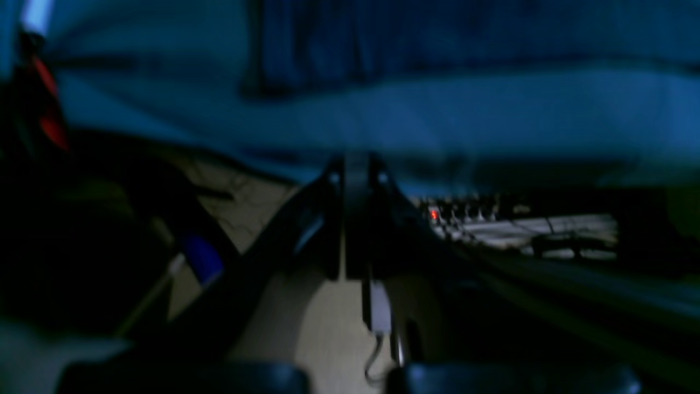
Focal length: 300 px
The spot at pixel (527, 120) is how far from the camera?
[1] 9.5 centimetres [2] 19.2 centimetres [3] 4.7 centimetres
[2]
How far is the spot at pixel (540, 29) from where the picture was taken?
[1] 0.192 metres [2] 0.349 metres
[1]
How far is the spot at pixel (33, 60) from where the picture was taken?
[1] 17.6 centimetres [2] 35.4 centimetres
[1]
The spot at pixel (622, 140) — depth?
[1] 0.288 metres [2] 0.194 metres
[2]
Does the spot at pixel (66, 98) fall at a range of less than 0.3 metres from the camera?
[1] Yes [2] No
[1]
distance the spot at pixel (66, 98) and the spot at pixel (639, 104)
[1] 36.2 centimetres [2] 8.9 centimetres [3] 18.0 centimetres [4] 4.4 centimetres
[1]
